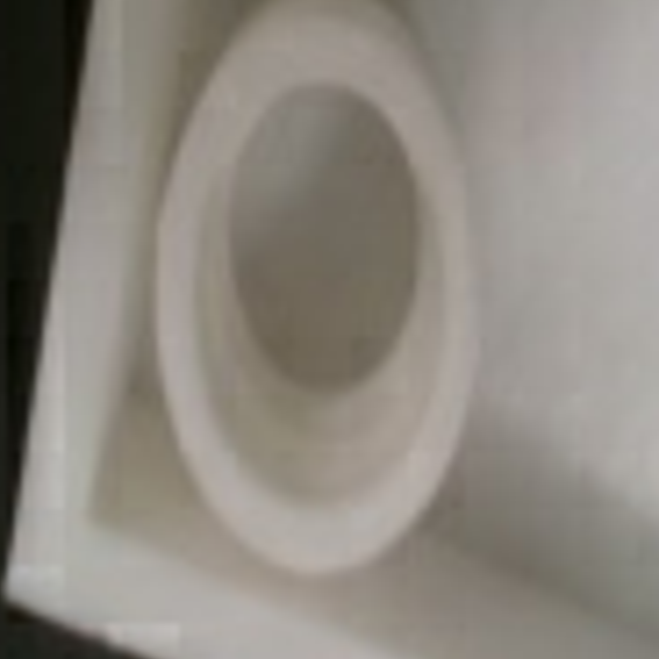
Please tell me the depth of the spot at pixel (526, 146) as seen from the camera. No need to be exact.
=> 140 millimetres
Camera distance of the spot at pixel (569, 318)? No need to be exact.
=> 143 millimetres
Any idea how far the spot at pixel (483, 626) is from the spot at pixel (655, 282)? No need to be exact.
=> 34 millimetres
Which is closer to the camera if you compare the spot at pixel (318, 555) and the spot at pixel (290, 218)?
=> The spot at pixel (318, 555)
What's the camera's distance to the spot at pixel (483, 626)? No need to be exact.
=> 137 millimetres
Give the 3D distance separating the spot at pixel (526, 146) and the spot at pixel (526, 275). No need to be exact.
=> 9 millimetres
